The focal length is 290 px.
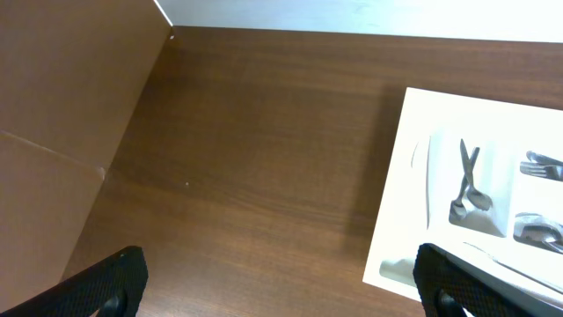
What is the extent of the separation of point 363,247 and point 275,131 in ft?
0.901

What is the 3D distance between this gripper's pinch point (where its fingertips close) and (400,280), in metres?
0.388

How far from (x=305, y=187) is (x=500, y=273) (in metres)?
0.323

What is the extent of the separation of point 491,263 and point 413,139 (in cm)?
22.5

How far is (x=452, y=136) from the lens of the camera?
19.68 inches

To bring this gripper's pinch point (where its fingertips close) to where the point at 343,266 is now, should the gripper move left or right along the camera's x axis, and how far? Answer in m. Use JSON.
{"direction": "right", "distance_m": 0.100}

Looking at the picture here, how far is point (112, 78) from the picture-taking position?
0.607 m

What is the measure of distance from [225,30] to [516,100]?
63.5cm

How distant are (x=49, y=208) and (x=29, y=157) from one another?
4.12 inches

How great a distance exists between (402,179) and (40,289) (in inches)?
27.41

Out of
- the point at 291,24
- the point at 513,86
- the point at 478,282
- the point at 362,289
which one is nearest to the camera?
the point at 478,282

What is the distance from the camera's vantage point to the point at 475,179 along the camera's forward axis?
47.3 cm

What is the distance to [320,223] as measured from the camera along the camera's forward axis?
501 millimetres

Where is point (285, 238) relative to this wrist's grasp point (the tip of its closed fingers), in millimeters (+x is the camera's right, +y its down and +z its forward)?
(5, 105, 409)

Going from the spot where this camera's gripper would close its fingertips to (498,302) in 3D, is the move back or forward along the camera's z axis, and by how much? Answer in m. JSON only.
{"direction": "back", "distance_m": 0.035}

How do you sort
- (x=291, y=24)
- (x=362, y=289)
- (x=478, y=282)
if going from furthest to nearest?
(x=291, y=24)
(x=362, y=289)
(x=478, y=282)

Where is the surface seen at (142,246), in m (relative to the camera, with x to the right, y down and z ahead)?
(-0.274, 0.171, 0.555)

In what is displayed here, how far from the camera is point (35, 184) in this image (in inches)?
19.41

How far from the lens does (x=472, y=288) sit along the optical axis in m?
0.068

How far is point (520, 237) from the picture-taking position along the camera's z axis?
426mm

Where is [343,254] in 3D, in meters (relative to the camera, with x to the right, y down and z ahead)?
(0.101, 0.158, 0.476)

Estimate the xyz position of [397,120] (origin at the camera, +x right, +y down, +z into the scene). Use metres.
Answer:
(0.214, -0.073, 0.535)

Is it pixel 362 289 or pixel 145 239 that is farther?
pixel 145 239

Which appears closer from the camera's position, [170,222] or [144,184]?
[170,222]

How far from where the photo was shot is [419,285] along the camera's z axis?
0.094 metres

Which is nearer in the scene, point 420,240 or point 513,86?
point 420,240

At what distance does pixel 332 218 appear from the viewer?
0.500m
